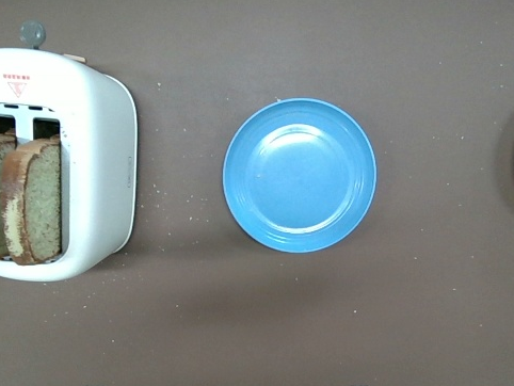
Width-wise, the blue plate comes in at 0.20 metres.
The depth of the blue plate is 0.55 metres.
